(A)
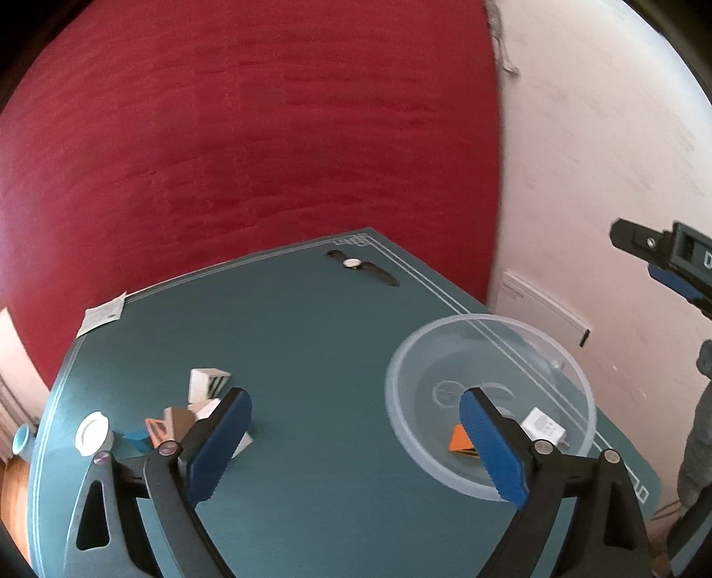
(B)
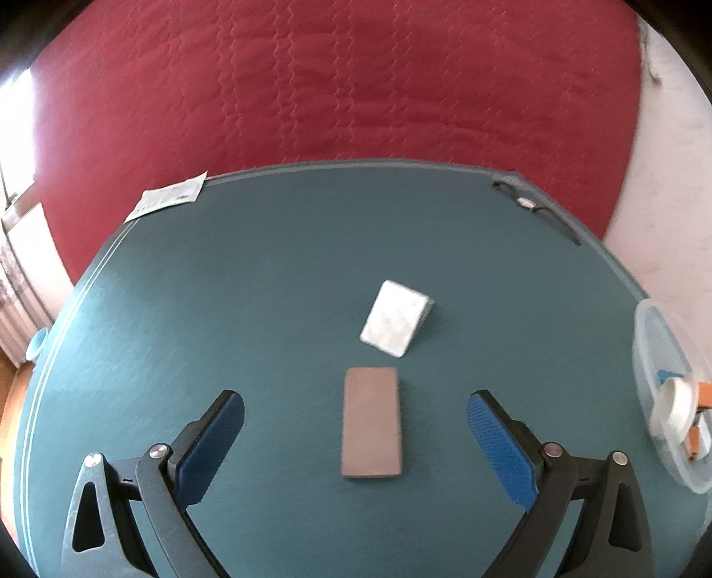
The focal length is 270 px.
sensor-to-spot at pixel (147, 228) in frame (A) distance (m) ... 0.46
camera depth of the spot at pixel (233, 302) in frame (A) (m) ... 0.43
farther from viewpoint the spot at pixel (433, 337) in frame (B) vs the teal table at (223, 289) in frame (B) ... teal table at (223, 289) in frame (B)
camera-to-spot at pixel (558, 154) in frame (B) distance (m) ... 0.44
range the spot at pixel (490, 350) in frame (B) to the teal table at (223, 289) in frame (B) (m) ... 0.21
